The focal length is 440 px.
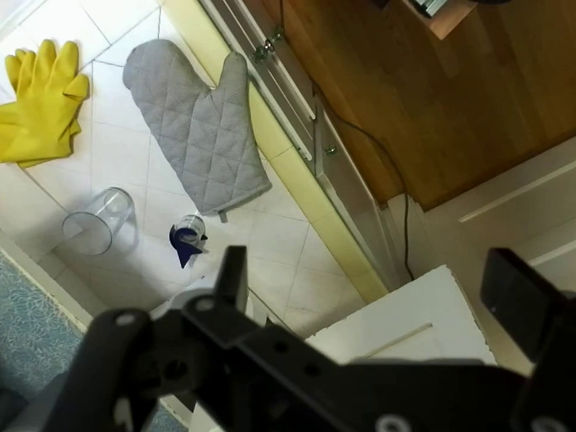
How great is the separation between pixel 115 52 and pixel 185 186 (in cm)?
25.6

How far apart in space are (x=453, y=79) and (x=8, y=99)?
1.399 m

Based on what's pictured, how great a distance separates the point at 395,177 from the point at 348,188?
0.705m

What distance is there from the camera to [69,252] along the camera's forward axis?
3.032ft

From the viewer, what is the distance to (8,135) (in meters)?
0.793

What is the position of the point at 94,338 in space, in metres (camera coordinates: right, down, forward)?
(-0.044, 0.028, 0.100)

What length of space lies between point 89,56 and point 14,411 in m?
0.556

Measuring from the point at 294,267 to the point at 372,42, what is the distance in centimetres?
98.9

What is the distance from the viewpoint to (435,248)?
153.7 cm

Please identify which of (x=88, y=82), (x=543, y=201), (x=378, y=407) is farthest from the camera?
(x=543, y=201)

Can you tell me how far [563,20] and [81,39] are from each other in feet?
5.051

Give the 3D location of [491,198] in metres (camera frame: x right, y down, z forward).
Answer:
(0.762, -0.066, 1.671)

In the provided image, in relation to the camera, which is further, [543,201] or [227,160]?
[543,201]

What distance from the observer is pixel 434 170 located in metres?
1.761

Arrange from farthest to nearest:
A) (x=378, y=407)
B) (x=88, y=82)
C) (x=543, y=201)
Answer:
(x=543, y=201) → (x=88, y=82) → (x=378, y=407)

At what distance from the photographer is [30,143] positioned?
0.789 meters

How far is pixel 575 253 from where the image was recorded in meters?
1.243

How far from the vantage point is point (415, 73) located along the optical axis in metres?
1.594

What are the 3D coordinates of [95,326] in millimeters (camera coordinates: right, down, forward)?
(-46, 26, 105)

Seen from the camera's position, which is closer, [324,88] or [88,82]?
[88,82]

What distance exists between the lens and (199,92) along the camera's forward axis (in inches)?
29.44

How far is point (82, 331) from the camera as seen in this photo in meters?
0.541

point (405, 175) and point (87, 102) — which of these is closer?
point (87, 102)
